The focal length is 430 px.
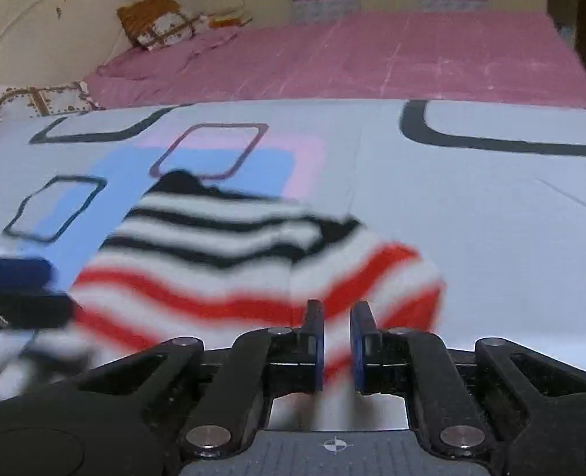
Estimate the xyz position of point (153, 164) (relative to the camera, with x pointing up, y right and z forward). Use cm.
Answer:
(8.0, -15.8, 46.4)

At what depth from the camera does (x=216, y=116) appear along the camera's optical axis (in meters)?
0.533

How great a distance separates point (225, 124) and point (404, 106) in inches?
8.48

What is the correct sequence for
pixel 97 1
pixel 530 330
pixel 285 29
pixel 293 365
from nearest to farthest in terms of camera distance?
pixel 293 365, pixel 530 330, pixel 97 1, pixel 285 29

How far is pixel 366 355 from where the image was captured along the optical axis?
0.313 ft

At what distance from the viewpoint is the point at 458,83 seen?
1.061m

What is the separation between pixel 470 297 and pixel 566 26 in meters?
2.942

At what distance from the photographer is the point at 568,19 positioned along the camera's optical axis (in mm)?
2163

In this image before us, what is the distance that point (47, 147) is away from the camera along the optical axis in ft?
1.868

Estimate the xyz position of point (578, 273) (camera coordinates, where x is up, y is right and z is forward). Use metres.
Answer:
(-0.028, 0.197, 0.253)

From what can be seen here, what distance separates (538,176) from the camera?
0.337 m

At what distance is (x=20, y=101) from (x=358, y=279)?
1.484 m

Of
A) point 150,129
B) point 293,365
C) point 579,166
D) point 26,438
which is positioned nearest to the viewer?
point 26,438

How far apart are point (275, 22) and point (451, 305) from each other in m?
2.601

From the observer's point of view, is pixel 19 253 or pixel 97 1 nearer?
pixel 19 253

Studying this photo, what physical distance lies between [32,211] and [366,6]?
7.714 feet

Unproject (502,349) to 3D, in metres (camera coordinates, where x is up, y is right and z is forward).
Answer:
(-0.025, 0.044, 0.083)

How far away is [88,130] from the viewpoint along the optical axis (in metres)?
0.584

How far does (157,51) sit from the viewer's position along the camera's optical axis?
5.913ft

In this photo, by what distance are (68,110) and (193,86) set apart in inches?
18.39

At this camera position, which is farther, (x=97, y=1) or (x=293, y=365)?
(x=97, y=1)

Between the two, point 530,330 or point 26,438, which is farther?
point 530,330

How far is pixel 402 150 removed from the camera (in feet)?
1.323
